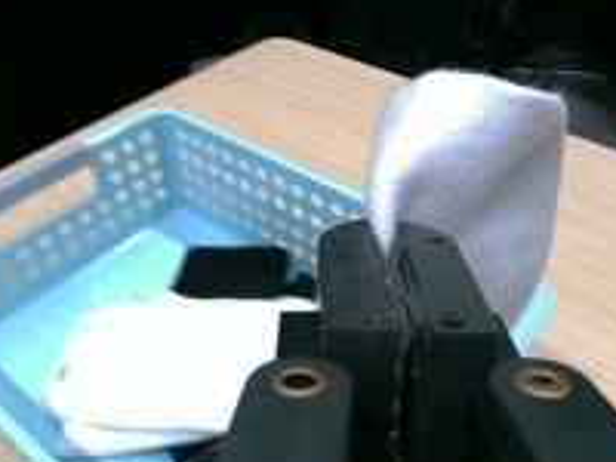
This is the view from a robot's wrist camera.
**Question:** Guess how far pixel (408, 26) is from the lens. Use millimeters. Digits only.
**Answer:** 1597

**Question:** Roughly how far is pixel (186, 170) from the white sock seen at (463, 170) in the actual scene (millimeters)? Digits only.
**Answer:** 365

**Question:** Which is farther out, pixel (294, 106) or the white sock seen at (463, 170)?
**Answer:** pixel (294, 106)

**Question:** Pixel (161, 346) further away than pixel (389, 78)?
**Answer:** No

**Question:** how far away is pixel (346, 386) from the camera in this shot
Use millimeters. Digits only.
**Answer:** 70

**Question:** Could you estimate how far pixel (186, 170) is from the camera (millimeters)? Digits only.
**Answer:** 471

**Question:** What's the 3D distance pixel (294, 106) to pixel (161, 346) (millimeters)? Digits only.
**Answer:** 320

**Question:** Is pixel (448, 392) less than 200 mm out from the lens?
**Answer:** Yes

